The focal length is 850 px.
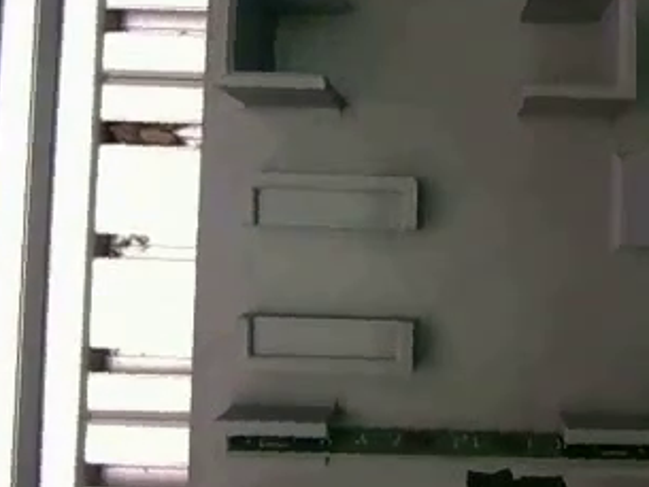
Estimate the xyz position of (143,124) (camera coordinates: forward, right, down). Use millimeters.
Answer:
(309, -63, -43)

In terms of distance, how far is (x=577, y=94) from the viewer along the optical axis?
0.24 m

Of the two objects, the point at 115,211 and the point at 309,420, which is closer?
the point at 309,420

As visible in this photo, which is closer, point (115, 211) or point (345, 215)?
point (345, 215)

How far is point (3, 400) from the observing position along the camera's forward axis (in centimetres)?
31.4

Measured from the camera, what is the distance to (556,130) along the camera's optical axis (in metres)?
0.28

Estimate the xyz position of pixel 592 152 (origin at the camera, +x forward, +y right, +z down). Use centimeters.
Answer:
(27.7, 9.1, -3.1)

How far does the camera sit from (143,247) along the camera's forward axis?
311 millimetres

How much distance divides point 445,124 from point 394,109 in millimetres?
18

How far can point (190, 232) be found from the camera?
30.5cm

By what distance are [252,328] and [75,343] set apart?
0.07 metres

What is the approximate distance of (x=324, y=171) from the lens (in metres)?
0.29

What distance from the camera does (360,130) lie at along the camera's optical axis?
28.8cm

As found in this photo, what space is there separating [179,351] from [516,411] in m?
0.12

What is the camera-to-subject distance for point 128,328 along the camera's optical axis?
310mm

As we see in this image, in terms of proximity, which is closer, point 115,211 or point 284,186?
point 284,186

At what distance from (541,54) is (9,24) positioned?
187 mm
